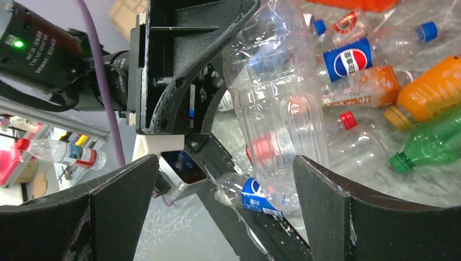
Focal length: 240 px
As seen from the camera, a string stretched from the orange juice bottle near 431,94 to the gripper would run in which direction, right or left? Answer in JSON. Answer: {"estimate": "left"}
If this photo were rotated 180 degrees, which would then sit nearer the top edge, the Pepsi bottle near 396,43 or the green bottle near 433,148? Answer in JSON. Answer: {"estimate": "the green bottle"}
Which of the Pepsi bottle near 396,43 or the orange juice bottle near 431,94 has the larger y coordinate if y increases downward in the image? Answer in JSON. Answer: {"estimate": "the orange juice bottle"}
